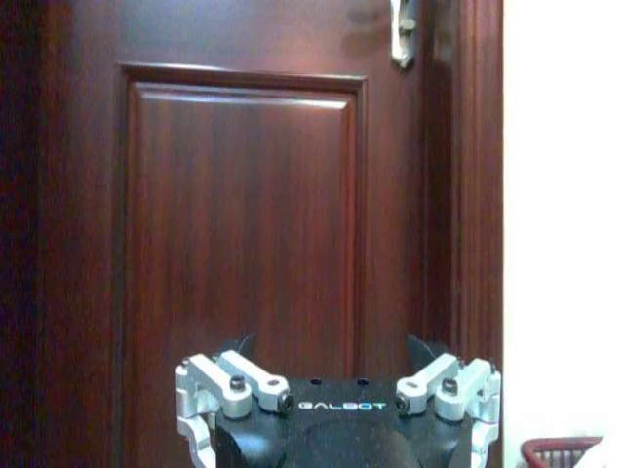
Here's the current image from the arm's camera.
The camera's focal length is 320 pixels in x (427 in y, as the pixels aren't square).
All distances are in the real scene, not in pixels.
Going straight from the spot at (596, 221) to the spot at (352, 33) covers 20 inches.
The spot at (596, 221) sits 21 inches from the camera.
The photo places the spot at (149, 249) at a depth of 22 inches.
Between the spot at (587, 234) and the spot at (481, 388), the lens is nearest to the spot at (481, 388).
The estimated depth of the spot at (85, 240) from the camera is 21 inches.
